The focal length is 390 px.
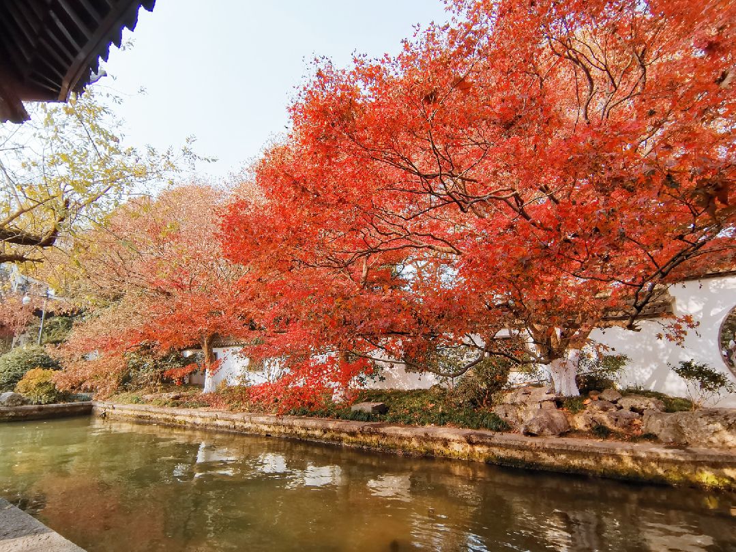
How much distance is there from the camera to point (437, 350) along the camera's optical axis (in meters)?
11.7

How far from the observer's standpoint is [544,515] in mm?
5600

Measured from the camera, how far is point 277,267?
9837mm

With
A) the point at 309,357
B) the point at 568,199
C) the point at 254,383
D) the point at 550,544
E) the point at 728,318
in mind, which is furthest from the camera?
the point at 254,383

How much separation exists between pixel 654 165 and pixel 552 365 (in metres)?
6.97

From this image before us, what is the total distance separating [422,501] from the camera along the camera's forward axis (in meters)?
6.18

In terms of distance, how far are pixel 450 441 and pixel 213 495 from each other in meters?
4.98

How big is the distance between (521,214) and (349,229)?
3569mm

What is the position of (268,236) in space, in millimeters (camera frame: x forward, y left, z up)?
(9360, 2370, 940)

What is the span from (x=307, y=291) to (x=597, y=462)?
298 inches

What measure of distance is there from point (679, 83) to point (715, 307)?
5.66 meters

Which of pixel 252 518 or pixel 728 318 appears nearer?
pixel 252 518

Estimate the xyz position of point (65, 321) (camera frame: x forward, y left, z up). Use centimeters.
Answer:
(2345, 1803, -268)

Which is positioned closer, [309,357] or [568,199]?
[568,199]

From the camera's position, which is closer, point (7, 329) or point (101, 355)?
point (101, 355)

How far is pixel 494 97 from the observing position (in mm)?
7909

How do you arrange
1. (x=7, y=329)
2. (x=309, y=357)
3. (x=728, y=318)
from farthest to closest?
(x=7, y=329) > (x=309, y=357) > (x=728, y=318)

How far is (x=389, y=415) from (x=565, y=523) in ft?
19.3

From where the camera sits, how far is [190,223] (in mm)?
15535

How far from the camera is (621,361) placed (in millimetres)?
9669

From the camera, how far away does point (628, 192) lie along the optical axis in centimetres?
490

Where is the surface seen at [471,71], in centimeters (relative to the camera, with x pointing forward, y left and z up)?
(741, -195, 384)

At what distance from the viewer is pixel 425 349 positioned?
11.0 metres
